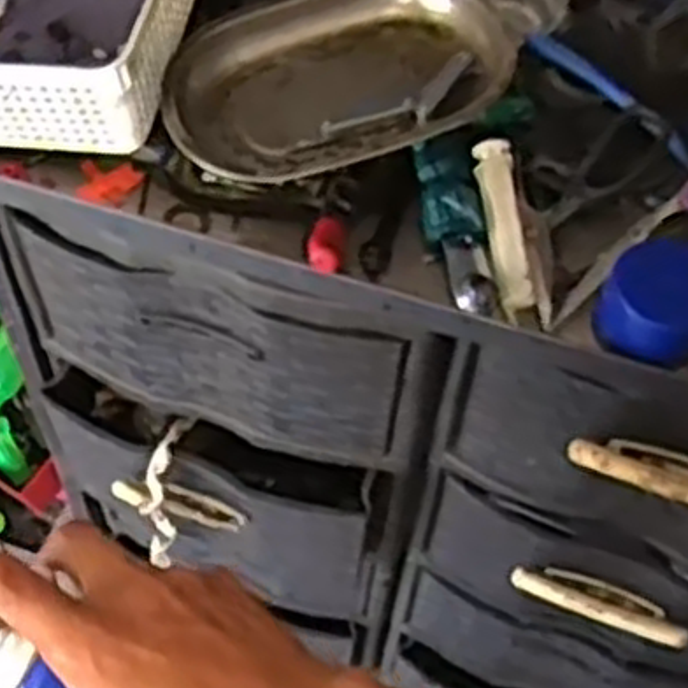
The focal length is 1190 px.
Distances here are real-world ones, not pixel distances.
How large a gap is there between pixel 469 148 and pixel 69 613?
45.6 cm

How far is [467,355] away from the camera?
0.816 meters

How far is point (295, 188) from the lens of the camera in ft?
2.562

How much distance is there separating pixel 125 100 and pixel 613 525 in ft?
1.575

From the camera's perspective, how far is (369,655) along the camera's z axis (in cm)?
131.2

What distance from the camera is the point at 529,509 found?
0.929 metres

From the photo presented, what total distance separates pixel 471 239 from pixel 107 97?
0.783 ft

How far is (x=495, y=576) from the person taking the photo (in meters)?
1.061

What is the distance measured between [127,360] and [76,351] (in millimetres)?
56

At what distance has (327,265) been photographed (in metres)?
0.724

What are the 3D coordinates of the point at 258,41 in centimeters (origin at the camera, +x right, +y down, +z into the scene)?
(-5.8, -20.2, 80.2)

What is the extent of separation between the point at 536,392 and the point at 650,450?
3.28 inches

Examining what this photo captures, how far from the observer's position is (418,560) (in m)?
1.113

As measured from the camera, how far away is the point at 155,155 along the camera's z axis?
0.785 m

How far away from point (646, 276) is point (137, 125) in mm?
321

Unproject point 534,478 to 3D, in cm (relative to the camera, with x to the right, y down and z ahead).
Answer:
(14.1, 10.1, 90.8)

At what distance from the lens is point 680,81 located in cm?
82.2

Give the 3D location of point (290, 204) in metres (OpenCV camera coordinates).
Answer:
(-0.036, -0.090, 0.775)
